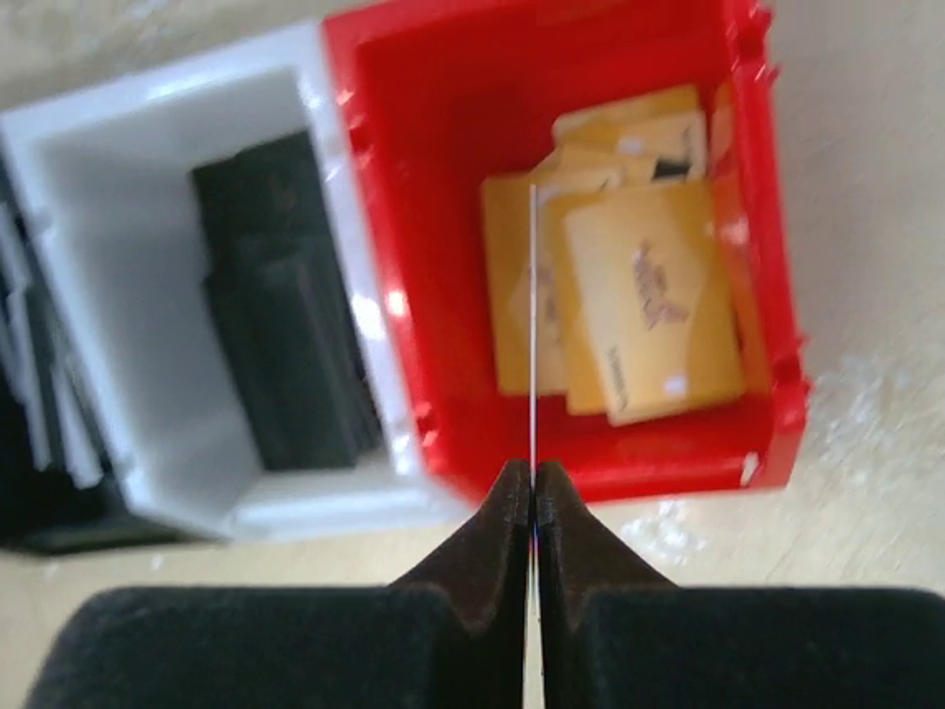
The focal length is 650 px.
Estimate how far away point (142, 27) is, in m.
0.272
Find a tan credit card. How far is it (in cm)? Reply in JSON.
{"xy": [677, 99], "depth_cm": 23.6}
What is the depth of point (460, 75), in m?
0.216
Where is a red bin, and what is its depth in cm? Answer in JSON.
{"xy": [452, 86], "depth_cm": 22.4}
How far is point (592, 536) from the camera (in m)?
0.098
